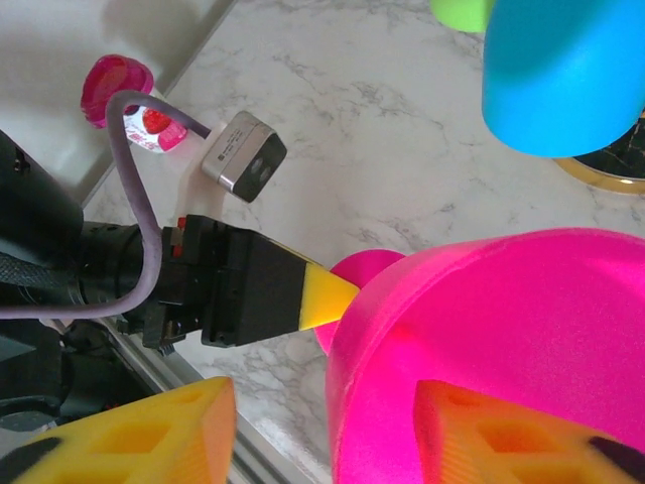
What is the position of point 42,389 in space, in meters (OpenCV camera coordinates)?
(-0.242, 0.125, 0.340)

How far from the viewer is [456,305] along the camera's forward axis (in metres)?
0.11

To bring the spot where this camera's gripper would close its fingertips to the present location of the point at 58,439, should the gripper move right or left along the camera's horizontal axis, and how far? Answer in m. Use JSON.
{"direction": "left", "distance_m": 0.044}

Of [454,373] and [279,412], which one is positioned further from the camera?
[279,412]

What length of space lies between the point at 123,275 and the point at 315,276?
0.349ft

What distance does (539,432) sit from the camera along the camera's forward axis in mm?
68

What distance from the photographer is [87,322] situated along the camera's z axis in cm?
48.1

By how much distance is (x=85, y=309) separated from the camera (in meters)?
0.21

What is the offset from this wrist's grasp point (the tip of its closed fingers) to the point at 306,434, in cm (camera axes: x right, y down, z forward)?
(-1.4, 13.3, 26.1)

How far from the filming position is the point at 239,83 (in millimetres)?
552

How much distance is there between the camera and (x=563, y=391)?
0.11 meters

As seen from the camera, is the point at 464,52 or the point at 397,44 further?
the point at 397,44

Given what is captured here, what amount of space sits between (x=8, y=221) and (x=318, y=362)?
271mm

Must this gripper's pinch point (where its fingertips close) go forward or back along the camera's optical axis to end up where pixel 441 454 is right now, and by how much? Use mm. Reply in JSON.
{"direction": "back", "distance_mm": 18}

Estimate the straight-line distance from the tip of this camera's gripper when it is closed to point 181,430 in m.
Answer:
0.04

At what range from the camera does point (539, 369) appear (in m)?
0.12

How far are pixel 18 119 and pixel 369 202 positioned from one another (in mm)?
497

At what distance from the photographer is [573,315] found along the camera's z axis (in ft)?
0.36

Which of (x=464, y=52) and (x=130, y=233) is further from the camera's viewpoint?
(x=464, y=52)

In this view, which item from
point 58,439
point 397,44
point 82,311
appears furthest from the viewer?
point 397,44

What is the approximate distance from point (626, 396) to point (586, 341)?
1.8cm

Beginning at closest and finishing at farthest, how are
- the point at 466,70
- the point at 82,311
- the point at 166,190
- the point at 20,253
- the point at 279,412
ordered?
1. the point at 20,253
2. the point at 82,311
3. the point at 279,412
4. the point at 466,70
5. the point at 166,190

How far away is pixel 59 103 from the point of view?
0.57 meters

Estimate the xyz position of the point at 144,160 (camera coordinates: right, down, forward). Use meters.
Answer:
(-0.256, -0.122, 0.569)

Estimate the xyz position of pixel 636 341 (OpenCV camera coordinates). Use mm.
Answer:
(85, 26, 106)

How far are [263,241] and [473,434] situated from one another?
0.514 feet

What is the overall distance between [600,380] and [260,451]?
12.97 inches
